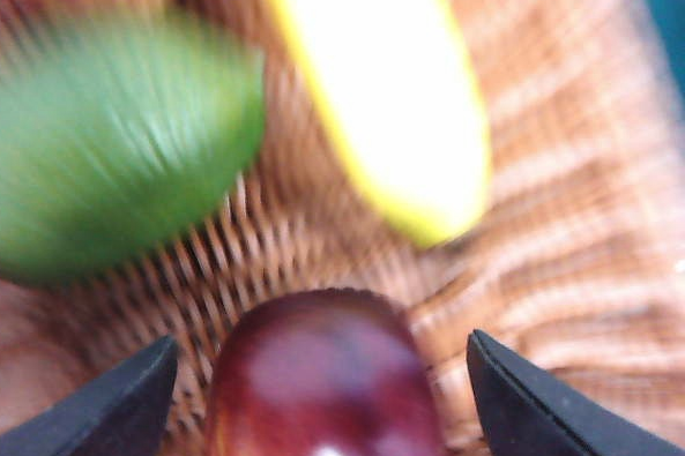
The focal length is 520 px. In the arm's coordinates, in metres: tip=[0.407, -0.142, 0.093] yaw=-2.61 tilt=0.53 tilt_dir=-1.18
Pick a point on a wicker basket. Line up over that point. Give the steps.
Wicker basket: pixel (571, 268)
Going straight down, the gripper lands at: (323, 344)
Offset right in the picture ≈ 0.075 m
Offset up in the picture ≈ 0.021 m
Picture right, in the arm's axes = (cos(yaw), sin(yaw)) = (cos(-2.61), sin(-2.61)) = (-0.862, -0.507)
Picture up, in the arm's axes = (-sin(yaw), cos(yaw)) = (0.507, -0.862)
Move = offset right × picture right + offset up × picture up = 0.075 × (-0.862, -0.507) + 0.021 × (0.507, -0.862) = (-0.054, -0.056) m
Goal = tip + move = (0.407, -0.142) + (-0.054, -0.056) = (0.353, -0.198) m
Distance to move = √((-0.054)² + (-0.056)²) = 0.078 m
Lined up before moving (within 0.02 m)? 0.078 ≥ 0.02, so no
